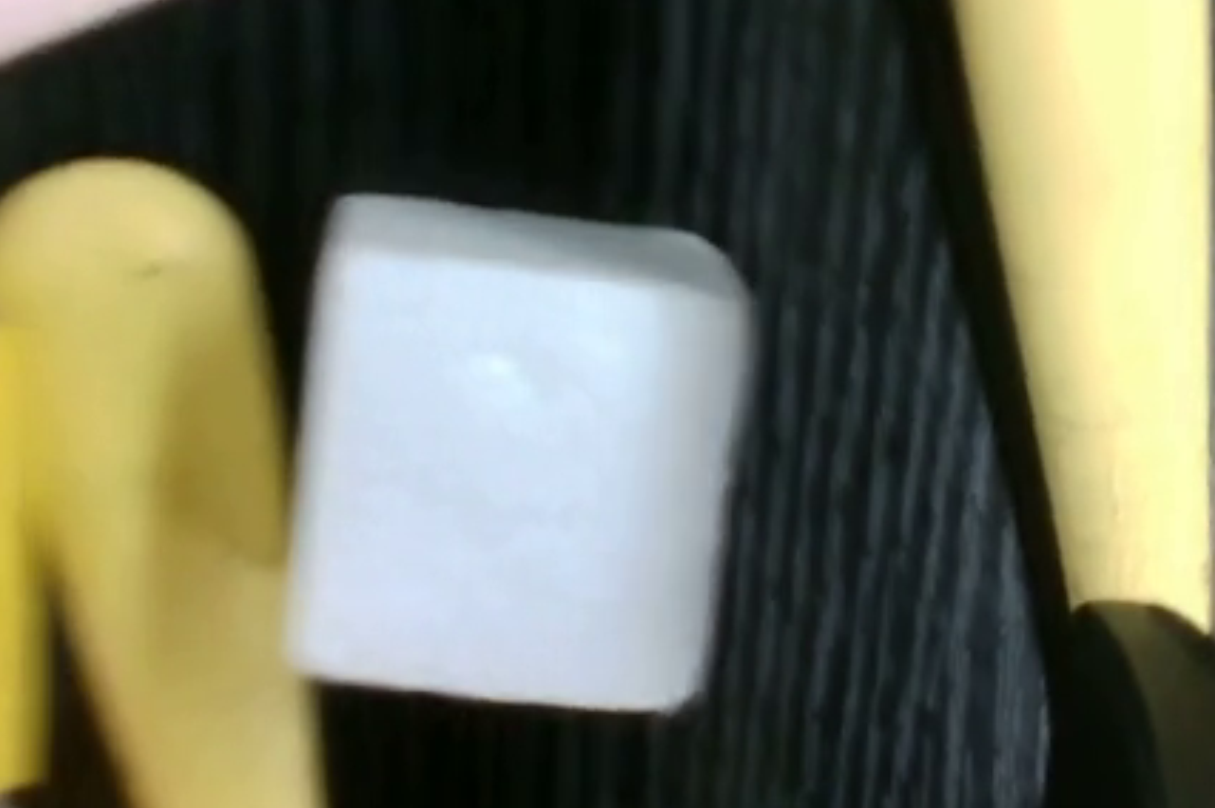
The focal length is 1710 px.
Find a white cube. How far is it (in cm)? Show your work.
Location: (530, 379)
Opposite edges: (487, 697), (546, 216)
Apparent span = sqrt((546 - 487)^2 + (697 - 216)^2) = 485 px
True span ≈ 4.1 cm
Distance from the camera = focal length * true span / apparent span = 1710 * 4.1 / 485 = 14.5 cm
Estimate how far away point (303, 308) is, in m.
0.156
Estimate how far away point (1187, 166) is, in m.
0.157
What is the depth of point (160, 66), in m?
0.151
